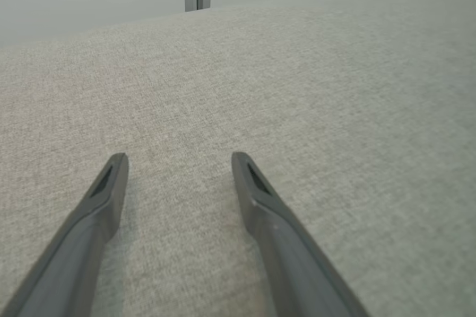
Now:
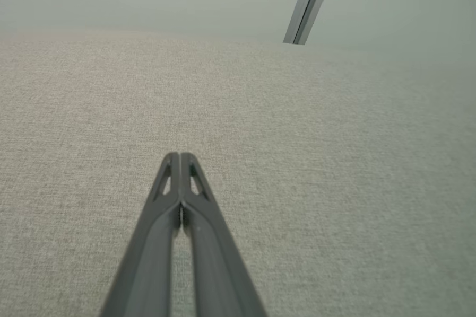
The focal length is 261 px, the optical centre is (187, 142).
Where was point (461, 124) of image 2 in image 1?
[439, 56]
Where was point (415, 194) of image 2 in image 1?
[458, 243]
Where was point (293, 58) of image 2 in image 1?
[182, 29]
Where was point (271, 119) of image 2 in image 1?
[146, 167]
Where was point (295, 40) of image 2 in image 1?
[198, 5]
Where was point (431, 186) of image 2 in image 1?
[471, 206]
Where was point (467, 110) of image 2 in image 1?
[430, 31]
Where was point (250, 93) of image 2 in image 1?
[108, 119]
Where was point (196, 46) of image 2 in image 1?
[32, 57]
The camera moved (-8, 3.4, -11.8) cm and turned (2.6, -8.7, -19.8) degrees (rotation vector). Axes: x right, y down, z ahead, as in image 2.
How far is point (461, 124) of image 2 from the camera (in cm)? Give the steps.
Same point in image 1: (439, 56)
Lens distortion: too large to triangulate
Estimated depth ≈ 26.9 cm
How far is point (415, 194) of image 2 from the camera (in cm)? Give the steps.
Same point in image 1: (458, 243)
Lens distortion: too large to triangulate
Estimated depth ≈ 18.9 cm
